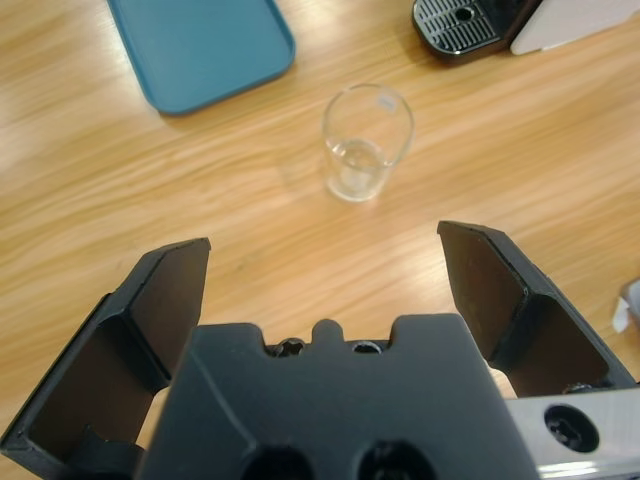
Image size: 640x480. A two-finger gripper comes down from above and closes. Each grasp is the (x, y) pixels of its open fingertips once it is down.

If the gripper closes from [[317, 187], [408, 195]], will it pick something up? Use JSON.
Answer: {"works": false, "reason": "slips"}

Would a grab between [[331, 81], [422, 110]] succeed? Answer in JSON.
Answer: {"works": false, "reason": "slips"}

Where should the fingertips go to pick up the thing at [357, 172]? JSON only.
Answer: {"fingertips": [[316, 121], [415, 146]]}

